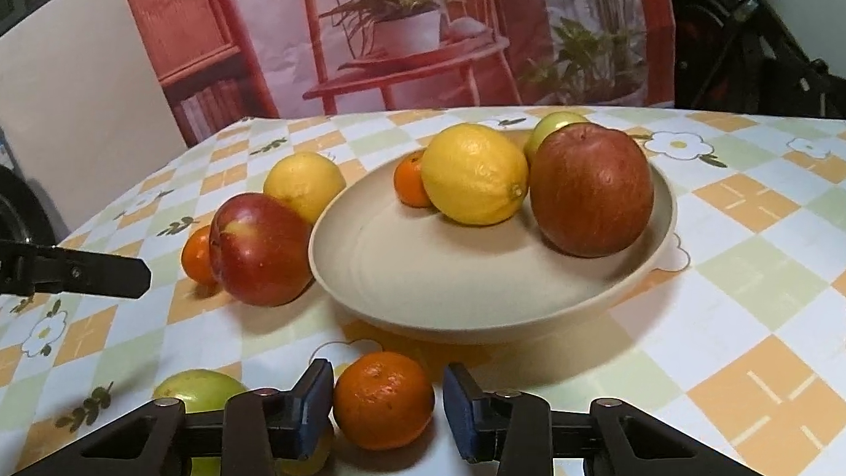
How broad is the red apple seen at (257, 239)? 5.4 cm
how far away is the bowl seen at (421, 275) from the lemon seen at (475, 175) 5.8 cm
